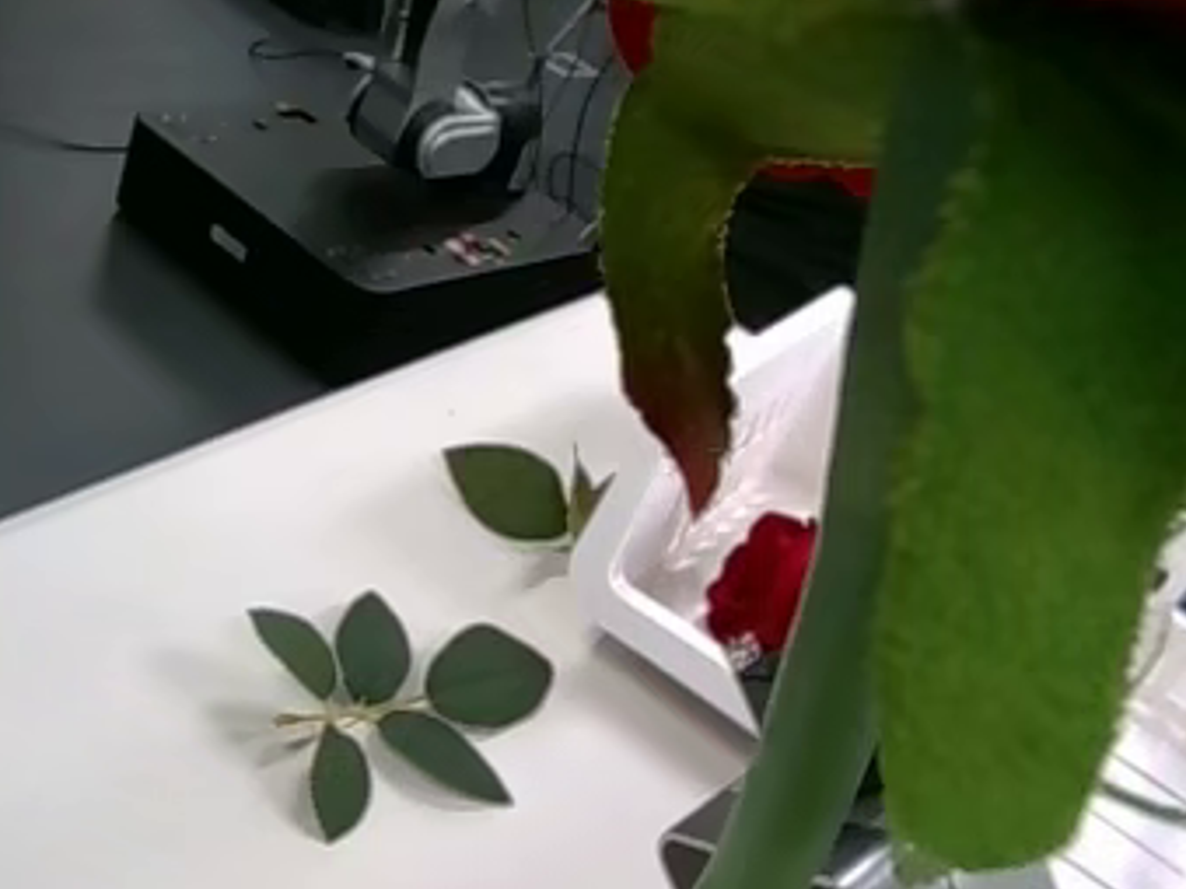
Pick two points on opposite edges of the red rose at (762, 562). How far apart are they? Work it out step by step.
Actual size ≈ 6.4 cm
Edge pixels: (739, 646), (777, 514)
Size in pixels = √((777 - 739)² + (646 - 514)²) = 137 px
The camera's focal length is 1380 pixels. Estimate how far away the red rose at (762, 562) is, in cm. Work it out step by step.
Distance from the camera = focal length · actual size / size in pixels = 1380 · 6.4 / 137 = 64.5 cm
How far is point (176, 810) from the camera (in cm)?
47.2
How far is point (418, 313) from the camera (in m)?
2.193
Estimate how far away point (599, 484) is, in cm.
75.6
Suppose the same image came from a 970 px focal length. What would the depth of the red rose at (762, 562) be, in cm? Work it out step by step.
Distance from the camera = focal length · actual size / size in pixels = 970 · 6.4 / 137 = 45.3 cm
